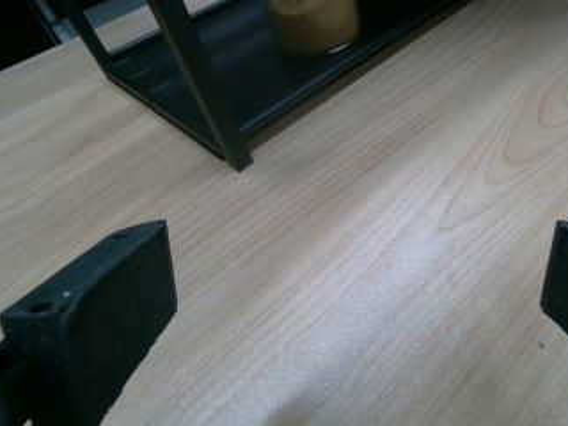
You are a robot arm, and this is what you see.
[request] How far off is the surface at column 407, row 254 from whoever took this picture, in cm?
[reply] 13.1
[request] what is distance of the surface at column 270, row 201 to the camera
I need it in cm.
[reply] 16.8
[request] Could you tell me how far apart the surface at column 4, row 32 and the surface at column 501, row 27 really are, in cm?
[reply] 194.4
[request] Camera distance of the surface at column 224, row 80, in cm?
[reply] 23.4
[request] Which is at less depth: the surface at column 501, row 27 or the surface at column 217, row 350?
[reply] surface at column 217, row 350
[request] Tell me if the surface at column 4, row 32 is farther away than the surface at column 286, row 213.
[reply] yes
[request] What's the spatial distance between the surface at column 217, row 350 and the surface at column 286, row 213, in cm?
[reply] 6.0
